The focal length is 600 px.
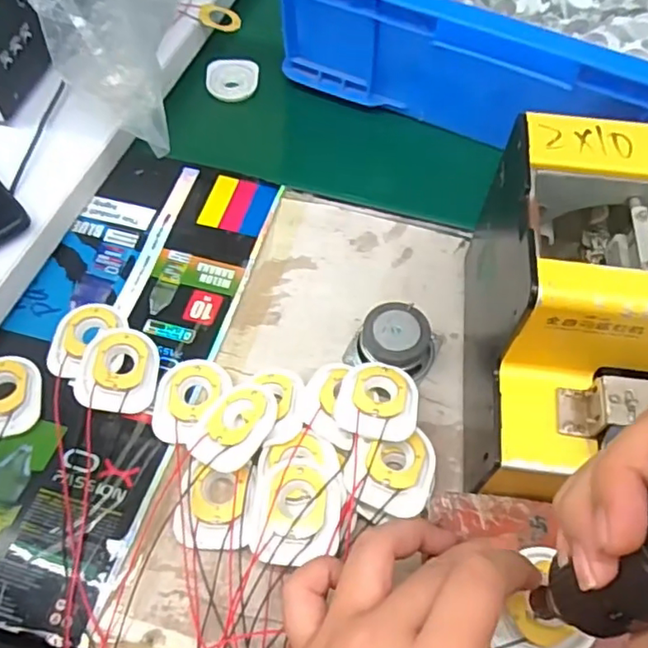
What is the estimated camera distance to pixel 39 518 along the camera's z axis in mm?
348

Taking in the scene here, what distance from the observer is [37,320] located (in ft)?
1.397

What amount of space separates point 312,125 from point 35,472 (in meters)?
0.413

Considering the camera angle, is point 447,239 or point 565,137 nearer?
point 565,137

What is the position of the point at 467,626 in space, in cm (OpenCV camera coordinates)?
(5.4, 11.5, 22.7)

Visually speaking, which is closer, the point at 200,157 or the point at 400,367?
the point at 400,367

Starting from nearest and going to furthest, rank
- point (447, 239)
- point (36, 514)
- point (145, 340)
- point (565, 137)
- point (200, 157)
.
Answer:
point (565, 137) → point (36, 514) → point (145, 340) → point (447, 239) → point (200, 157)

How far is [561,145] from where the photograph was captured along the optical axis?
1.019ft

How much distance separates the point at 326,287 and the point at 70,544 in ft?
0.771

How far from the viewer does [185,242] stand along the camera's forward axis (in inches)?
18.17

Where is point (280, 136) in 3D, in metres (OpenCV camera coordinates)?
(-0.044, -0.190, 0.603)

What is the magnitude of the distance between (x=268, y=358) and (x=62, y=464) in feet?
0.473

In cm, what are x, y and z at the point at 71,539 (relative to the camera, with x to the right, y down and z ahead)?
(-14.4, 12.3, 33.9)

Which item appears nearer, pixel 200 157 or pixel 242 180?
pixel 242 180

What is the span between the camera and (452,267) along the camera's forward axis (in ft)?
1.472

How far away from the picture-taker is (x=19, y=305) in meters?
0.427

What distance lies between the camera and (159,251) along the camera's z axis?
1.497 feet

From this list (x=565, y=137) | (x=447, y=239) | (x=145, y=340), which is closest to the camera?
(x=565, y=137)

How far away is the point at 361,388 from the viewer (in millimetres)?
374

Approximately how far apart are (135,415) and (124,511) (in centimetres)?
6.2

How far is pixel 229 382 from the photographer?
39.6cm

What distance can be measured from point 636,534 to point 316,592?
15.6 cm

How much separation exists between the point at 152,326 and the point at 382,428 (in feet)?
0.591
